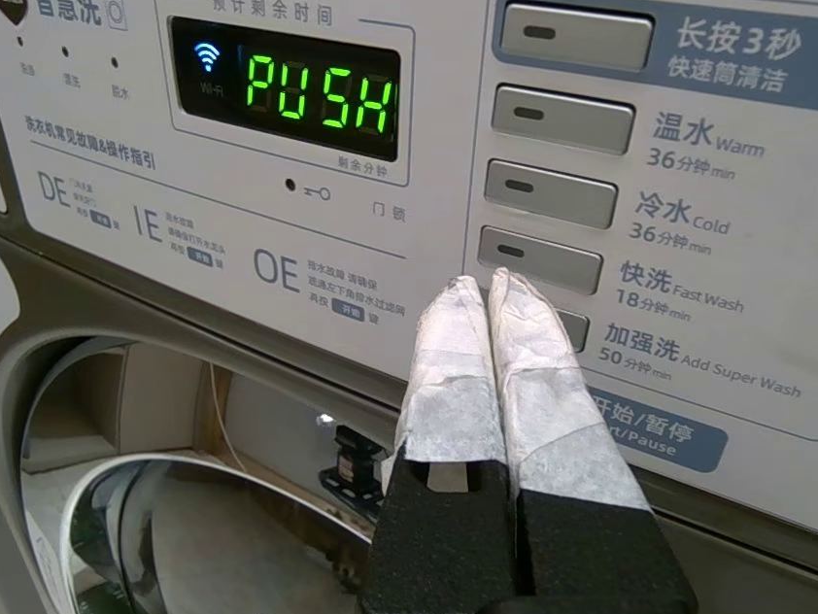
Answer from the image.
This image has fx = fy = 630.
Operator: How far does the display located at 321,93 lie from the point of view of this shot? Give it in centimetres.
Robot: 16.6 centimetres.
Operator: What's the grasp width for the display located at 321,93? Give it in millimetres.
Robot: 27 millimetres.
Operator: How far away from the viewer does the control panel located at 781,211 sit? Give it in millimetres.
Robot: 126 millimetres.
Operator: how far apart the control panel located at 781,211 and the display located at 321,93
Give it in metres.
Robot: 0.115 metres.
